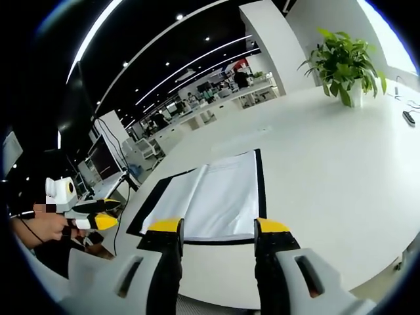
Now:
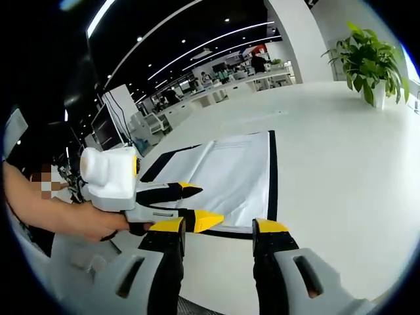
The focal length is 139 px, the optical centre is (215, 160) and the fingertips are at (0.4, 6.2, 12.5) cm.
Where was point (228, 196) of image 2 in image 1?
[224, 212]
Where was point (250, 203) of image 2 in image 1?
[243, 215]
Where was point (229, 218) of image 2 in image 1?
[227, 229]
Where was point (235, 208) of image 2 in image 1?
[231, 220]
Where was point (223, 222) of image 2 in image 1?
[222, 233]
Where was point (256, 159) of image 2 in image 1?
[246, 177]
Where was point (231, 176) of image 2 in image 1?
[225, 194]
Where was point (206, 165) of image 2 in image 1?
[203, 187]
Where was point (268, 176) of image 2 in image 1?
[256, 190]
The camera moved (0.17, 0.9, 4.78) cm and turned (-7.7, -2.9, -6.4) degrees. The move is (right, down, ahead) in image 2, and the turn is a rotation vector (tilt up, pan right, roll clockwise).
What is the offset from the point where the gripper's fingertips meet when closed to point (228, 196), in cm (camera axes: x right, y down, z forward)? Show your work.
In image 1: (224, 212)
Lens distortion: small
Corrected for the turn = (224, 212) rotated by (7.7, 2.9, 6.4) degrees = (226, 193)
Shift in y = 193 - 196 = -3 px, too small to triangulate
Depth by eye ≈ 24.5 cm
Right of the camera ≈ 2.3 cm
Down from the camera ≈ 6.5 cm
Offset = (right, down, depth) - fingertips = (2.3, 6.5, 24.5) - (0.4, 6.2, 12.5) = (1.9, 0.3, 12.0) cm
Would the fingertips close on that exact spot? no
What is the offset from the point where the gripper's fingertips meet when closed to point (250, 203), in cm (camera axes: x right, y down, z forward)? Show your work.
In image 1: (243, 215)
Lens distortion: small
Corrected for the turn = (243, 215) rotated by (7.7, 2.9, 6.4) degrees = (244, 198)
Shift in x = 244 - 250 = -6 px, too small to triangulate
Depth by eye ≈ 20.9 cm
Right of the camera ≈ 5.6 cm
Down from the camera ≈ 6.8 cm
Offset = (right, down, depth) - fingertips = (5.6, 6.8, 20.9) - (0.4, 6.2, 12.5) = (5.2, 0.6, 8.4) cm
Would the fingertips close on that exact spot? no
